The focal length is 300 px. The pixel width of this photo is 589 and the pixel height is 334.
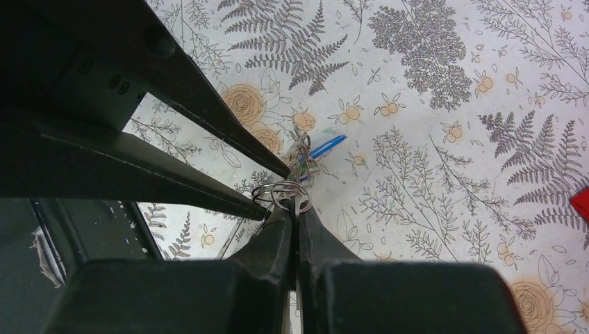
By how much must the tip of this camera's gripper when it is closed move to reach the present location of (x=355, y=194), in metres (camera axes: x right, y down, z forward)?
(0.049, 0.002, 0.103)

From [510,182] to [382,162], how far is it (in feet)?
0.376

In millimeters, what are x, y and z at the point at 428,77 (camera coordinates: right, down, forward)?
(121, -86, 277)

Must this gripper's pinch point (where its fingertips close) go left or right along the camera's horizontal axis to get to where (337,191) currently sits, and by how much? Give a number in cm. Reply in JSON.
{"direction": "right", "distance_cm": 3.5}

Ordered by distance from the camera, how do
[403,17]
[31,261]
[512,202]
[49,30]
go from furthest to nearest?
1. [403,17]
2. [512,202]
3. [31,261]
4. [49,30]

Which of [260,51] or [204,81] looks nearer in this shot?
[204,81]

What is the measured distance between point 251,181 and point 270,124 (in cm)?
5.2

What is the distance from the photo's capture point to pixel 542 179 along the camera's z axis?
0.861ft

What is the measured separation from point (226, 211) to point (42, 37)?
79 mm

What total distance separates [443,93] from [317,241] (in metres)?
0.240

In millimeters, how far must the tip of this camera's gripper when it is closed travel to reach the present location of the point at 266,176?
107

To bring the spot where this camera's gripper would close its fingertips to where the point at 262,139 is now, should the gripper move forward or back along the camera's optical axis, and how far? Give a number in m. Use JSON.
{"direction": "forward", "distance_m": 0.109}

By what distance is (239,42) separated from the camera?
0.275 meters

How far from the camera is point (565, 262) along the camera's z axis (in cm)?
24.9

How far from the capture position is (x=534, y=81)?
28.1cm

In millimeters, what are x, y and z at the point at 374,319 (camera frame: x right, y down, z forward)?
(8, 15, 31)

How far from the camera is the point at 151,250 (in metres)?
0.237

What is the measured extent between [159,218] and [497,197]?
28.6 centimetres

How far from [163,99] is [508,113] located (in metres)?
0.298

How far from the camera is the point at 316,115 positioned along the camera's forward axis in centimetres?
26.4

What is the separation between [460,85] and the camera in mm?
276

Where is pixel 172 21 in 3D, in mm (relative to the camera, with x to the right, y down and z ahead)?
(-116, -137, 276)

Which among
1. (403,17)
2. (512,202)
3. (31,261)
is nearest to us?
(31,261)

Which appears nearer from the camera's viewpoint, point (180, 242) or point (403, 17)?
point (180, 242)

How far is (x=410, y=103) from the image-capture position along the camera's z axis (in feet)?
0.888

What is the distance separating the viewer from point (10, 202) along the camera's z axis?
0.771 feet

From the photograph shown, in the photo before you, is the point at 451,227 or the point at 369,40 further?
the point at 369,40
